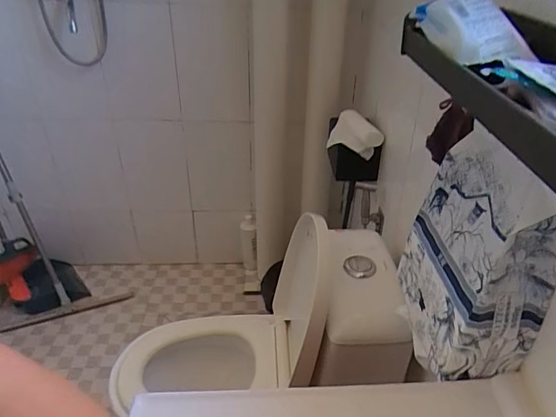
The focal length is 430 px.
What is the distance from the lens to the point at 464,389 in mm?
521

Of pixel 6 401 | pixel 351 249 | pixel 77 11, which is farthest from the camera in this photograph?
pixel 77 11

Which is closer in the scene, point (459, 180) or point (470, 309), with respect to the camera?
point (470, 309)

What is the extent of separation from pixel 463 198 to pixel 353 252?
429 mm

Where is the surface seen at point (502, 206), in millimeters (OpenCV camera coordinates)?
(258, -2, 482)

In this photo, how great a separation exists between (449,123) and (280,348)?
0.744m

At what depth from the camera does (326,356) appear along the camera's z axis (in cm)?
80.9

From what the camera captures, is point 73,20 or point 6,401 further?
point 73,20

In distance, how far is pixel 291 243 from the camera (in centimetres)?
104.1

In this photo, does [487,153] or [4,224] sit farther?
[4,224]

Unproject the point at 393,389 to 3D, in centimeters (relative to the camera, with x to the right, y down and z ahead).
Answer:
(14.1, 22.1, 52.0)

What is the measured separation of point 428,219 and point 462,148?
0.371 ft

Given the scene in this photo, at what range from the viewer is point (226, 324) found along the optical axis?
1.182m

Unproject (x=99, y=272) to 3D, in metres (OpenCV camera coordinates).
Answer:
(-0.802, 0.288, 1.974)

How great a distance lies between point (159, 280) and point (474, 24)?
1.720m

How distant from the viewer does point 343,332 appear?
803mm

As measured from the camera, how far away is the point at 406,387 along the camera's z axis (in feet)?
1.715

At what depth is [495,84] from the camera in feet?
1.327

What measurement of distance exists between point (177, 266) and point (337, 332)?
4.411 feet

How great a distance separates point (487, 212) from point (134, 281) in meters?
1.795

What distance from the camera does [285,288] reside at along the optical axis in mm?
1128

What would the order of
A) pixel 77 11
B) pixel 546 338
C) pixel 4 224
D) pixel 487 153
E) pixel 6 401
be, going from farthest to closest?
pixel 4 224
pixel 77 11
pixel 487 153
pixel 546 338
pixel 6 401

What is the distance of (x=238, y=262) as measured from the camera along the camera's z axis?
193.9 centimetres
